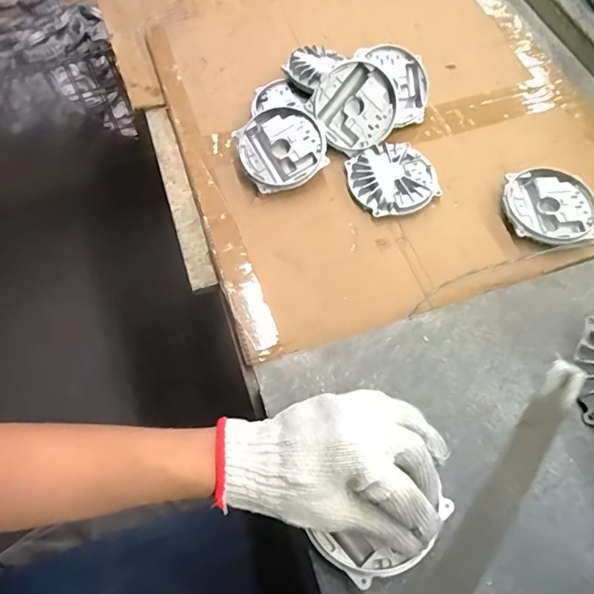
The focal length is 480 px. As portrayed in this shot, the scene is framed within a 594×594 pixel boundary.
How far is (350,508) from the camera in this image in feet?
1.11

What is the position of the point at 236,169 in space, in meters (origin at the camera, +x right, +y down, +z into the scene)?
(-0.080, -0.170, 0.638)

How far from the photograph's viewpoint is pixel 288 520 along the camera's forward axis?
1.111 ft

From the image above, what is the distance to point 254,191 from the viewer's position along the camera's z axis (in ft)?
2.04

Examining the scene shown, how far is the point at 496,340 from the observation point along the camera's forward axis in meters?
0.45

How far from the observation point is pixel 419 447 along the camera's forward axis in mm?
346

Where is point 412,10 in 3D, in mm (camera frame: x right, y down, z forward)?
(190, -470, 790)

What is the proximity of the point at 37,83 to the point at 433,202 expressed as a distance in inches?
47.69

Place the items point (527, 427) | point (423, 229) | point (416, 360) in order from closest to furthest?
1. point (527, 427)
2. point (416, 360)
3. point (423, 229)

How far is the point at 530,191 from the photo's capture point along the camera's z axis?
60.6 centimetres

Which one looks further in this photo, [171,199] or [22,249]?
[22,249]

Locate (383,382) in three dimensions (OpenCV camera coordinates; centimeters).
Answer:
(7.9, 7.7, 43.5)

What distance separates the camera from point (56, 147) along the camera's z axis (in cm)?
135.0

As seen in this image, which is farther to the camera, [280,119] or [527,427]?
[280,119]

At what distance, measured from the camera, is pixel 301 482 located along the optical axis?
32.5 cm

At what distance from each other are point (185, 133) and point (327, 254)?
278 mm

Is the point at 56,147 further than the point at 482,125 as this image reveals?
Yes

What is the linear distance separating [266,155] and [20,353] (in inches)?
43.57

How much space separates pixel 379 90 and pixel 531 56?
11.84 inches

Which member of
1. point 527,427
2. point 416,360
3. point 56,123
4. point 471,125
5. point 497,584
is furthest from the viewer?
point 56,123

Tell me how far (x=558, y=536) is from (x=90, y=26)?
1.65 meters

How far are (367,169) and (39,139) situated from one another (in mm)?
1135

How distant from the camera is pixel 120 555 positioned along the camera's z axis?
0.47 meters
